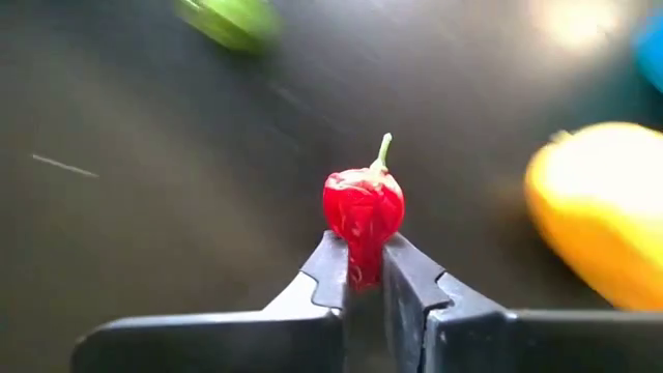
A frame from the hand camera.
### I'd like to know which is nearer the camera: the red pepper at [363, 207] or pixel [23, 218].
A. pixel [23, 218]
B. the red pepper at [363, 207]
B

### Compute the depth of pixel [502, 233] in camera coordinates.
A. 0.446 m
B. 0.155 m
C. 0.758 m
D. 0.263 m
B

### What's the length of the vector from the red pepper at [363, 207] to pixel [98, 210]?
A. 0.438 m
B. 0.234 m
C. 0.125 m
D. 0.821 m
C

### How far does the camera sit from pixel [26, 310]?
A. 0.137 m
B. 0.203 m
A

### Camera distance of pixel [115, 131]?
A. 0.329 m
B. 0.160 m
B

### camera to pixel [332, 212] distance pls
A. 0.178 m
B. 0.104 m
B

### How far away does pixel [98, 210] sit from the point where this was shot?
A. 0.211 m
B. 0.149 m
B

